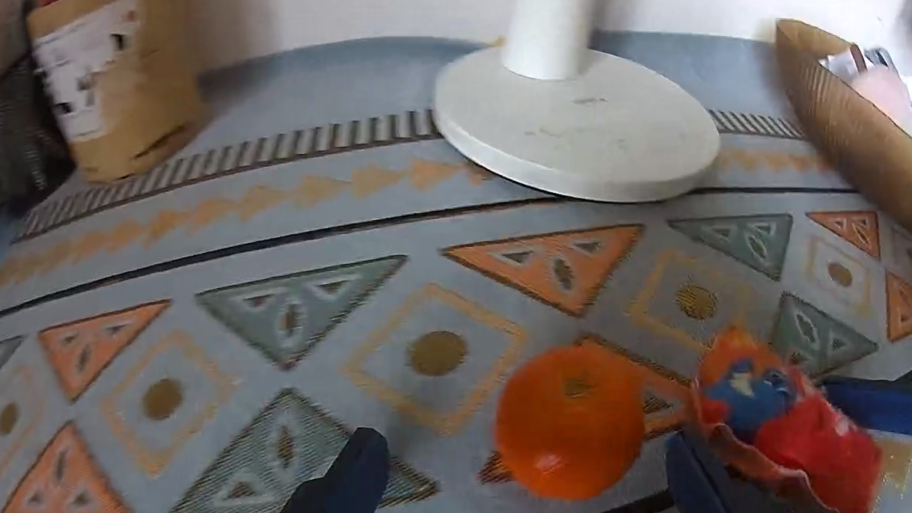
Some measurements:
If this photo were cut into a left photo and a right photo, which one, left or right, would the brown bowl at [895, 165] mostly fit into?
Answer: Right.
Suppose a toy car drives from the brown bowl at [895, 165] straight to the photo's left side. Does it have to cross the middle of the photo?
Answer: Yes.
